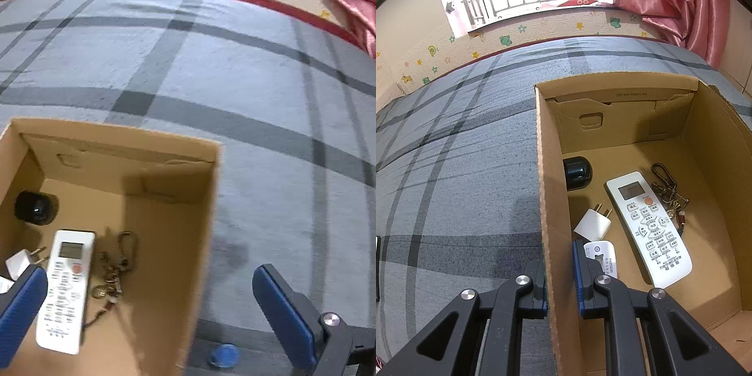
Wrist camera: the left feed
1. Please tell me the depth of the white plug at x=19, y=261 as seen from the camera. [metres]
Somewhere near 0.218 metres.
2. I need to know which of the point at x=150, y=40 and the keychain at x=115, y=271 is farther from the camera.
The farther one is the point at x=150, y=40.
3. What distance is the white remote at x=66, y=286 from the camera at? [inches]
Its depth is about 8.6 inches.
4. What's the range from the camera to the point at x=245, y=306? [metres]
0.249 metres.
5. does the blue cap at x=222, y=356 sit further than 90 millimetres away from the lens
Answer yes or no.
yes
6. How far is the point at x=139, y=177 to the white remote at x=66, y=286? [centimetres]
Roughly 13.8 centimetres in a straight line.
